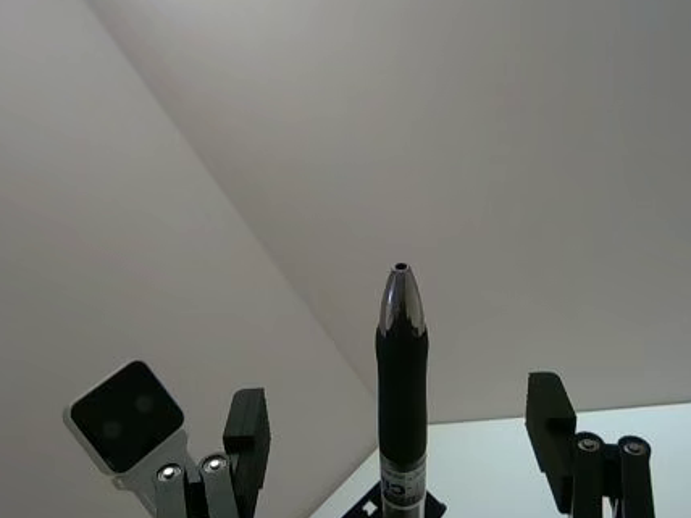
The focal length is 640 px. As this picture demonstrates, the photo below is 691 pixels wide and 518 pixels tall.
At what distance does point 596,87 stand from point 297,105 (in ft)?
1.19

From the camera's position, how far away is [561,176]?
531 mm

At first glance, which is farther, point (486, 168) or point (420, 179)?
point (420, 179)

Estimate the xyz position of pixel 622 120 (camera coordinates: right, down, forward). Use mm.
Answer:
(208, -104, 459)

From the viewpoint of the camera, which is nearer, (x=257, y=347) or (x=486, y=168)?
(x=486, y=168)

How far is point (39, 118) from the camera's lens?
0.80 metres

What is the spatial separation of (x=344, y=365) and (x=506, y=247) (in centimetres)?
41.2

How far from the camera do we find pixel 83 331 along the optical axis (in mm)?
764

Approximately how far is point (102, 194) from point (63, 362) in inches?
8.34

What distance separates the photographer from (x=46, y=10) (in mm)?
835

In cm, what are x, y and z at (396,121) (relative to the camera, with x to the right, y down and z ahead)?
(5.1, -13.8, 62.9)

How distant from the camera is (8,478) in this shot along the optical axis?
687mm

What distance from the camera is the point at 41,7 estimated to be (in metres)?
0.83

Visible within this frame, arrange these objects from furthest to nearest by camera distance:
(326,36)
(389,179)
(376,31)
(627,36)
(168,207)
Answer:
1. (168,207)
2. (389,179)
3. (326,36)
4. (376,31)
5. (627,36)

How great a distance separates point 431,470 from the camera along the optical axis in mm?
785

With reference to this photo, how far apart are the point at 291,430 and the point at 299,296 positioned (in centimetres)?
19.3

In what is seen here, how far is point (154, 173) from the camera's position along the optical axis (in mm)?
867

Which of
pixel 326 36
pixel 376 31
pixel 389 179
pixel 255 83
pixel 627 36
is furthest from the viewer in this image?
pixel 255 83

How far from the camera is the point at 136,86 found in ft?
2.91

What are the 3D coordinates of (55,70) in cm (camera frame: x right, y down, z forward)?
(-37.4, -24.5, 82.4)

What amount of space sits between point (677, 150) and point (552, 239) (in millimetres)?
156

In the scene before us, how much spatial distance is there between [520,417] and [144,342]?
46.7 centimetres

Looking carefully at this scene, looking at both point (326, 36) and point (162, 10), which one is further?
point (162, 10)
